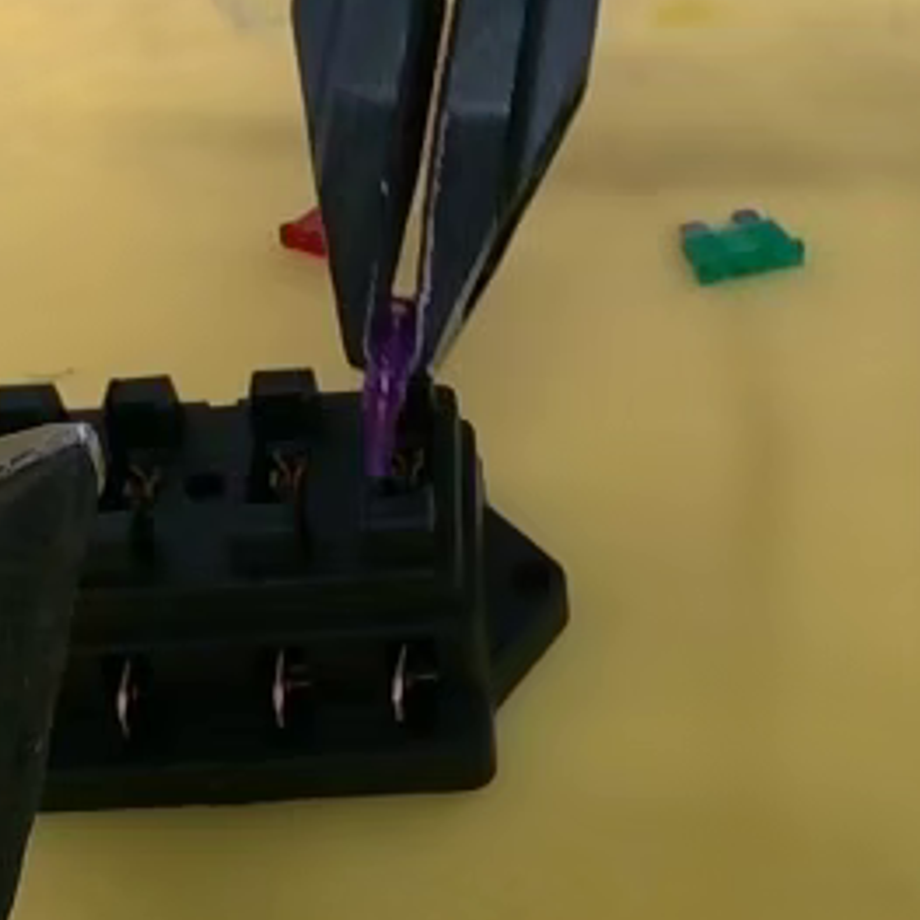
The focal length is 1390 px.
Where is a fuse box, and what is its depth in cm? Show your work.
Location: (278, 606)
Opposite edges: (268, 373), (294, 799)
Size in the image = sqrt((294 - 268)**2 + (799 - 373)**2) = 427 px
True size ~ 5.0 cm
Distance = focal length * true size / size in the image = 1390 * 5.0 / 427 = 16.3 cm
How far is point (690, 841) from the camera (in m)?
0.148
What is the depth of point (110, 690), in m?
0.158
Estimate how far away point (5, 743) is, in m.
0.081
